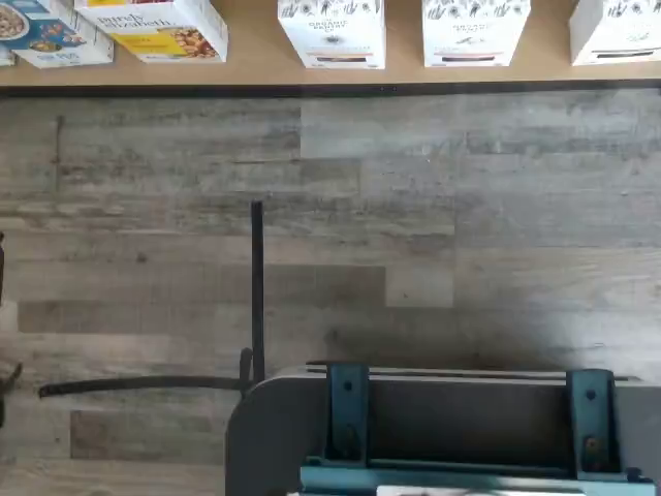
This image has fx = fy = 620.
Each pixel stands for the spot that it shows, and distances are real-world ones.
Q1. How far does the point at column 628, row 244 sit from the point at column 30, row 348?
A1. 38.5 in

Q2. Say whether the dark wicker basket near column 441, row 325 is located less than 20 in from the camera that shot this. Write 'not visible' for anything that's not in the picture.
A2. not visible

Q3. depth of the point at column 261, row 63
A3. 37.2 in

